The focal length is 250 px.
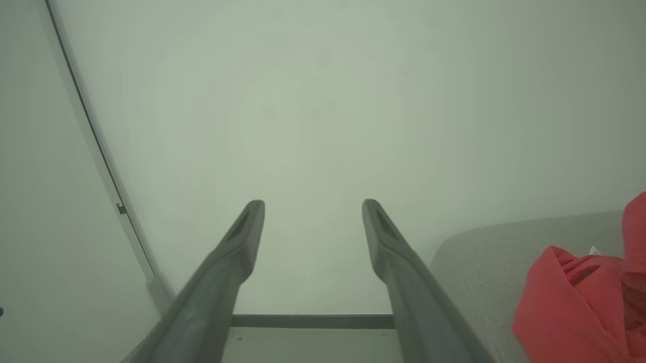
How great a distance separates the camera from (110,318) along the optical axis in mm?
696

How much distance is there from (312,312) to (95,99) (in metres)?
0.90

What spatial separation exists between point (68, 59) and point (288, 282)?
89.2 centimetres

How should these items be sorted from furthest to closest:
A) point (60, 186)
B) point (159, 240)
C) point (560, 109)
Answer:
point (159, 240)
point (60, 186)
point (560, 109)

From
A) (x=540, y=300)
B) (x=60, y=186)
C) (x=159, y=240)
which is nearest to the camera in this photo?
(x=540, y=300)

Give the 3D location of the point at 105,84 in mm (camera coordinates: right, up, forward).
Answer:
(-595, 314, 644)

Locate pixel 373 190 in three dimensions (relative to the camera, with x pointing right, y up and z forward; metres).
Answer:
(0.122, 0.022, 0.594)

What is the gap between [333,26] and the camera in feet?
1.59

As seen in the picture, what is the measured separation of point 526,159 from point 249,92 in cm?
62.3

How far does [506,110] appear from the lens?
474mm

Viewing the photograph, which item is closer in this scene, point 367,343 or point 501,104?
point 501,104

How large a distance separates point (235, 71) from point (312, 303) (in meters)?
0.67

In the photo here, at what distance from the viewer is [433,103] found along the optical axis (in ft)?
1.64

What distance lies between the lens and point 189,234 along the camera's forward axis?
30.43 inches

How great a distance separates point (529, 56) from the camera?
1.413ft

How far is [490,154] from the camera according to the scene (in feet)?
1.67

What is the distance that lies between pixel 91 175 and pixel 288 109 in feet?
2.08

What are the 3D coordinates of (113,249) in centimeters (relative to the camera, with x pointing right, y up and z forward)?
(-64.4, -15.4, 73.1)

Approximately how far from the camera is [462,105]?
19.27 inches

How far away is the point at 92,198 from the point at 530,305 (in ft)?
3.30

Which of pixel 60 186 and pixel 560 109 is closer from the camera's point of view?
pixel 560 109

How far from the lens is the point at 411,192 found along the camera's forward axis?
0.58 meters

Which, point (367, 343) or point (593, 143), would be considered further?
point (367, 343)
